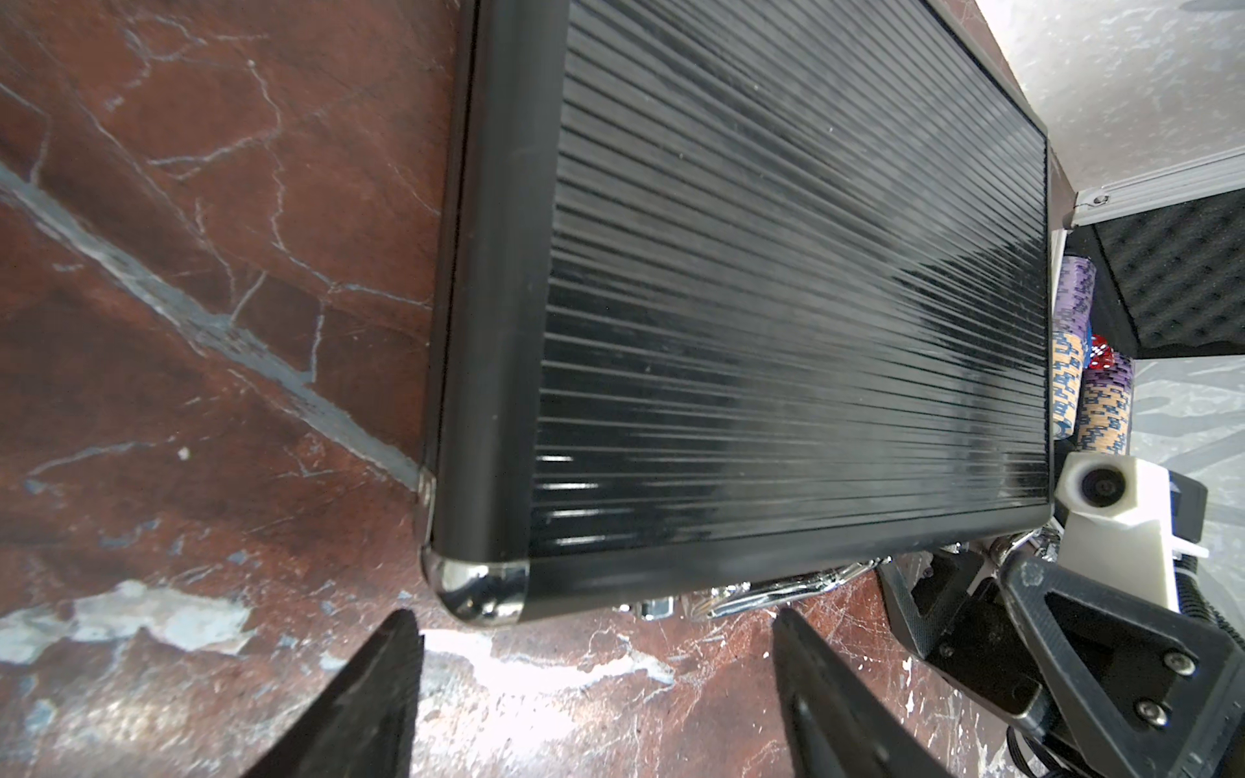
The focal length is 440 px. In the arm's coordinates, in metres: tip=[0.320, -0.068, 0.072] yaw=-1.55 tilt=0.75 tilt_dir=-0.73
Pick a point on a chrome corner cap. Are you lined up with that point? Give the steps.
Chrome corner cap: pixel (479, 597)
Where the gripper would land if lowered vertically: (522, 558)
Error right in the picture: about -0.031 m
Error up in the picture: about 0.015 m, after correcting for the viewing angle (in raw pixels, the point is below the landing spot)
Picture right, in the arm's axes = (cos(yaw), sin(yaw)) = (cos(-1.55), sin(-1.55)) = (0.021, -1.000)
Picture up, in the arm's axes = (-sin(yaw), cos(yaw)) = (1.000, 0.021)
Move = error right * picture right + error up * picture up = -0.031 * (0.021, -1.000) + 0.015 * (1.000, 0.021) = (0.014, 0.031) m
Goal = tip + move = (0.320, -0.068) + (0.014, 0.031) = (0.334, -0.037) m
Distance to move = sqrt(0.014^2 + 0.031^2) = 0.034 m
Lined up (within 0.02 m)? 0.034 >= 0.02, so no
